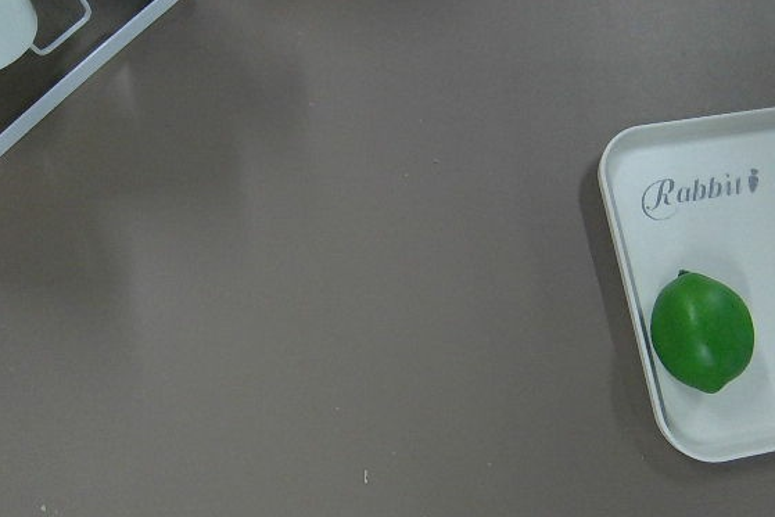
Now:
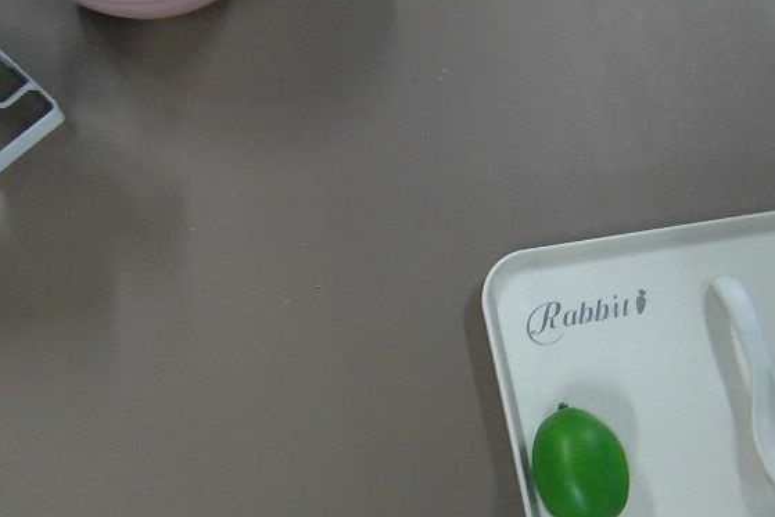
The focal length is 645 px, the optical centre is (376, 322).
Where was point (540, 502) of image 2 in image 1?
[657, 362]
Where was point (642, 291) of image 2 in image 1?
[754, 171]
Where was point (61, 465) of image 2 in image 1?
[199, 326]
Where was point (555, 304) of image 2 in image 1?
[668, 181]
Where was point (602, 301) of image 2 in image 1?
[715, 179]
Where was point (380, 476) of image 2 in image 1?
[502, 342]
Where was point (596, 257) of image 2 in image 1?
[709, 135]
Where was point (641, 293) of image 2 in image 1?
[753, 172]
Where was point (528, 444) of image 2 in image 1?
[646, 309]
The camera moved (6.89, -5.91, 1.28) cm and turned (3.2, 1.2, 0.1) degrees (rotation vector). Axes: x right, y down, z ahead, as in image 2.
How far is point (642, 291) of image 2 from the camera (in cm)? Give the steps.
In image 1: (754, 171)
Lens distortion: small
Corrected for the turn = (754, 171) rotated by (-3.2, -1.2, -0.1) degrees = (732, 209)
Parallax in x = 732 − 642 = 90 px
Pixels from centre = 732 − 376 = 356 px
Depth = (focal length × move right − pixels from centre × move ahead) ÷ parallax = (645 × 6.89 − 356 × 1.28) ÷ 90 = (4444.05 − 455.68) ÷ 90 = 3988.37 ÷ 90 = 44.3 cm
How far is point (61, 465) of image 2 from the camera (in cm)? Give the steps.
In image 1: (199, 326)
Lens distortion: small
Corrected for the turn = (199, 326) rotated by (-3.2, -1.2, -0.1) degrees = (184, 363)
Parallax in x = 184 − 61 = 123 px
Pixels from centre = 184 − 376 = -192 px
Depth = (focal length × move right − pixels from centre × move ahead) ÷ parallax = (645 × 6.89 − (-192) × 1.28) ÷ 123 = (4444.05 − (-245.76)) ÷ 123 = 4689.81 ÷ 123 = 38.1 cm
